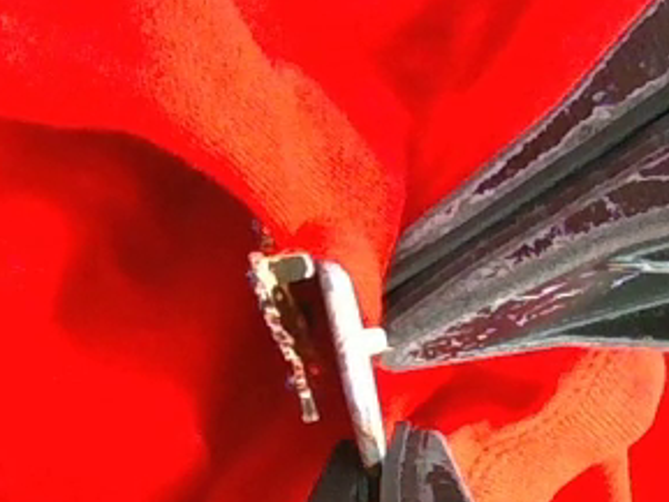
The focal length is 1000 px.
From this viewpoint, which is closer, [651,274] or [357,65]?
[651,274]

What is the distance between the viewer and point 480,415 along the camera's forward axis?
0.163 meters

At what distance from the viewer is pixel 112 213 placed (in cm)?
13.6

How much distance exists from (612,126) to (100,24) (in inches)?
2.44

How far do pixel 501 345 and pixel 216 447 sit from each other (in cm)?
4.3

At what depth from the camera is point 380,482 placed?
0.405ft

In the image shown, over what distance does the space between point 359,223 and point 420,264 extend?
0.010 meters

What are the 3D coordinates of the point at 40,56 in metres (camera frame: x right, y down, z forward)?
(-0.033, -0.022, 0.118)

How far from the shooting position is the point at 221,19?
5.07 inches

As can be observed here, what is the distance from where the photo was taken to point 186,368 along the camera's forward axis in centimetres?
13.9

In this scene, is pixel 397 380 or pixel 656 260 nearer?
pixel 656 260

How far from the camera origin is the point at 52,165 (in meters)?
0.132

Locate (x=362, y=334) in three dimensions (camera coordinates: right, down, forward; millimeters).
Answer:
(4, 11, 132)

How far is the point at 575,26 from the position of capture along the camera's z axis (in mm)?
178

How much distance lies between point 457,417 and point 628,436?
41 mm

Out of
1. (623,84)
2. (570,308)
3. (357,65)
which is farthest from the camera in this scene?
(357,65)

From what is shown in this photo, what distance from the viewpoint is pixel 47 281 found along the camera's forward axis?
13.0 cm
